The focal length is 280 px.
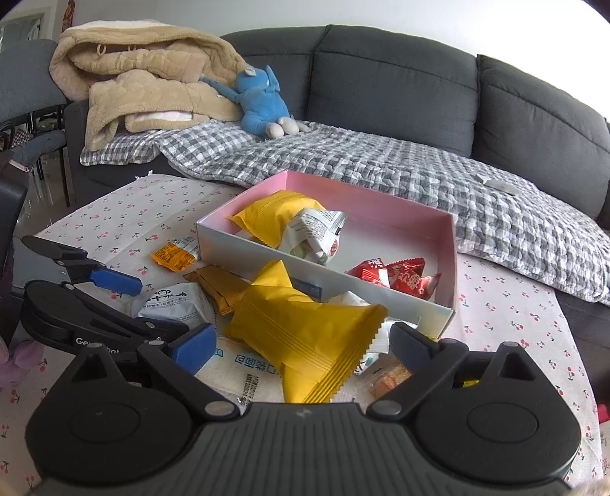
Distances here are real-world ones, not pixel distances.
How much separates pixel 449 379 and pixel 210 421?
0.208ft

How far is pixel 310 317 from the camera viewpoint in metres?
0.139

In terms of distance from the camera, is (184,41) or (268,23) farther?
(268,23)

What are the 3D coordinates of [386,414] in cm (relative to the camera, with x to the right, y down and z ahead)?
(1.8, 3.4, 5.3)

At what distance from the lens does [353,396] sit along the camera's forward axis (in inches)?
7.03

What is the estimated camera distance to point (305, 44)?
83.7cm

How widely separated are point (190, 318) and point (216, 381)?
0.219 feet

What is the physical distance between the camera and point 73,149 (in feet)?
2.323

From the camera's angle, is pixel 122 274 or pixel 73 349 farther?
pixel 122 274

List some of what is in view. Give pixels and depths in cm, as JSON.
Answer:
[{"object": "pink-lined box", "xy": [266, 251], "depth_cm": 24.4}, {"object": "yellow pack", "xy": [305, 336], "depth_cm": 13.5}]

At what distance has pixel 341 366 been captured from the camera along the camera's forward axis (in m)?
0.134

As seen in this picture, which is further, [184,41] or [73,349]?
[184,41]

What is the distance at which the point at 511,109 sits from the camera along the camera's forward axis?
615 millimetres

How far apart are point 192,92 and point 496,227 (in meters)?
0.842

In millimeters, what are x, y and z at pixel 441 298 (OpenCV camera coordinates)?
(131, 37, 244)

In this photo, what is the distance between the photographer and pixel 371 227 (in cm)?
37.9

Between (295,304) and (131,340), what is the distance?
0.098 metres

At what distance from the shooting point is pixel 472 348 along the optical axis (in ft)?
0.721
